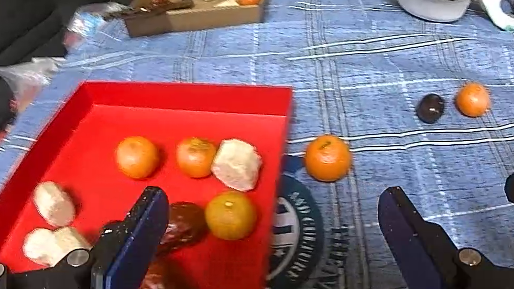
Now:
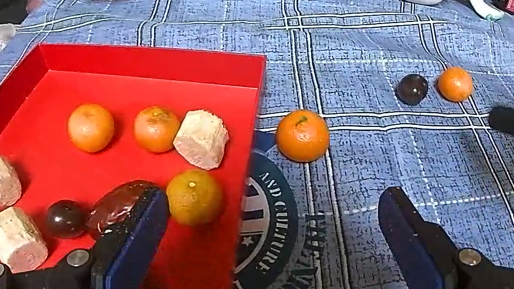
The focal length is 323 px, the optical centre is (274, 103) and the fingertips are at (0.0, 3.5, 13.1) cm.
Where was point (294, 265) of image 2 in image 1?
[319, 272]
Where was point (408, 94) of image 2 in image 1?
[427, 113]
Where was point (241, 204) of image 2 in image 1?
[272, 220]
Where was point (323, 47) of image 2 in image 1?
[347, 74]
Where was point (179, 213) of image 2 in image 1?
[217, 228]
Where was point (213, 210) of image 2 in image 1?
[247, 226]
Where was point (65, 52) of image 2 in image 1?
[108, 89]
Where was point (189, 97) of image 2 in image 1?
[224, 127]
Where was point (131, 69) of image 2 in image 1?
[170, 103]
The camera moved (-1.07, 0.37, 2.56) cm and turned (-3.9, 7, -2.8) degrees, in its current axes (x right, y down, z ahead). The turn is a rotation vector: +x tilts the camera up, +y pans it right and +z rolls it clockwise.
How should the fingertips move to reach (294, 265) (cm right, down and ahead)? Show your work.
Same point in image 1: (319, 272)
Lens distortion: too large to triangulate
Depth by eye ≈ 16.6 cm
Right of the camera ≈ 1.1 cm
Down from the camera ≈ 9.1 cm
From the fingertips = (right, down, depth) - fingertips = (1.1, 9.1, 16.6) - (0.0, 3.5, 13.1) = (1.1, 5.6, 3.5) cm
Between the fingers? no
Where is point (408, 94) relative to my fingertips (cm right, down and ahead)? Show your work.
Same point in image 1: (427, 113)
Lens distortion: too large to triangulate
Depth by eye ≈ 25.8 cm
Right of the camera ≈ 11.4 cm
Down from the camera ≈ -0.8 cm
From the fingertips = (right, down, depth) - fingertips = (11.4, -0.8, 25.8) - (0.0, 3.5, 13.1) = (11.4, -4.3, 12.7) cm
Between the fingers? no
